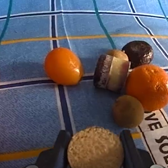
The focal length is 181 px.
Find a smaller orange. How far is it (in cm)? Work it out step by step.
Pixel: (64, 66)
Edge pixels: (48, 52), (78, 82)
Size in the image = √((78 − 48)² + (82 − 52)²) = 42 px
True size ≈ 4.1 cm
Distance = focal length × true size / size in the image = 181 × 4.1 / 42 = 17.7 cm
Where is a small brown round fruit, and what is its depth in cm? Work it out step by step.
Pixel: (127, 111)
Edge pixels: (112, 110), (144, 112)
Size in the image = √((144 − 112)² + (112 − 110)²) = 32 px
True size ≈ 2.7 cm
Distance = focal length × true size / size in the image = 181 × 2.7 / 32 = 15.3 cm
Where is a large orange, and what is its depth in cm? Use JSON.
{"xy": [149, 87], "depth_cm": 15.1}
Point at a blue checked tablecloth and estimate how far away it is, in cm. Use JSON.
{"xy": [159, 29], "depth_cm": 30.1}
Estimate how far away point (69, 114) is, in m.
0.16
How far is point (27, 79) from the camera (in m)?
0.18
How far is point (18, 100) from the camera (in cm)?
16.0
